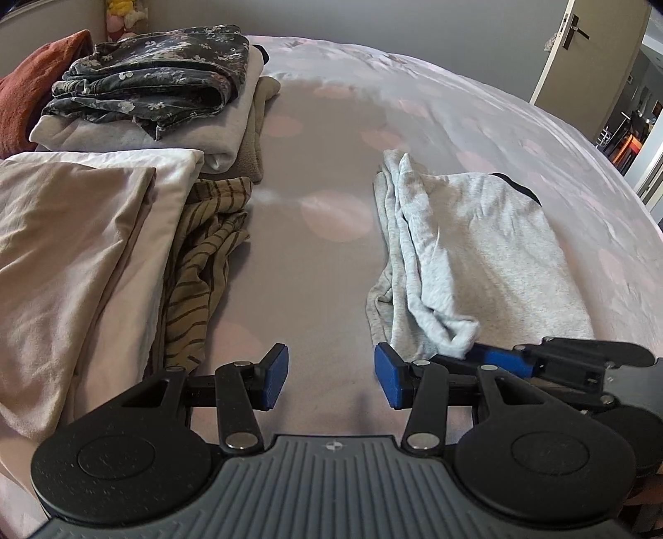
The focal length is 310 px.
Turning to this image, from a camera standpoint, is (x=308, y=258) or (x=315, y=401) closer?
(x=315, y=401)

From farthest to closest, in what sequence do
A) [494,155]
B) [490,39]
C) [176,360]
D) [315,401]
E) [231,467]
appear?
[490,39] > [494,155] > [315,401] > [176,360] > [231,467]

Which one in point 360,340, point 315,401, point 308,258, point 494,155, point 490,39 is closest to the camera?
point 315,401

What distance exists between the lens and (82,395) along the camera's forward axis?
104mm

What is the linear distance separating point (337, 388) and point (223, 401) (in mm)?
136

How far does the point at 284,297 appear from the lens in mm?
237

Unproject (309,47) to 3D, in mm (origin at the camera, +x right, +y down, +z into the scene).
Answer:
(-69, -668, 721)

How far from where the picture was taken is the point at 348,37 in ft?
4.361

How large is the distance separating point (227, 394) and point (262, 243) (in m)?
0.196

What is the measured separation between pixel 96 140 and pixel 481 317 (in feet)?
1.257

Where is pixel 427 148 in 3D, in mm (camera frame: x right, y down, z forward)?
(141, -192, 418)

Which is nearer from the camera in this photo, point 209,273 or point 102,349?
point 102,349

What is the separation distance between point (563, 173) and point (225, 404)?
0.720 m

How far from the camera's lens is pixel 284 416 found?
18.6 cm

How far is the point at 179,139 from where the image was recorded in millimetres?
235

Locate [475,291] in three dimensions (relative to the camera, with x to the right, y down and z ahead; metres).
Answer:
(0.114, 0.012, 0.230)

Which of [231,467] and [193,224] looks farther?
[193,224]

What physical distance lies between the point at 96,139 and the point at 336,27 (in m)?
1.648

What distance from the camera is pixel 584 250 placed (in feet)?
1.156

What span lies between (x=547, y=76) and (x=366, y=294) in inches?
76.74

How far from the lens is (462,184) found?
1.065 feet

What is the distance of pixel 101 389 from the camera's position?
111 millimetres

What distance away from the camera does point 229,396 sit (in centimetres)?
8.0
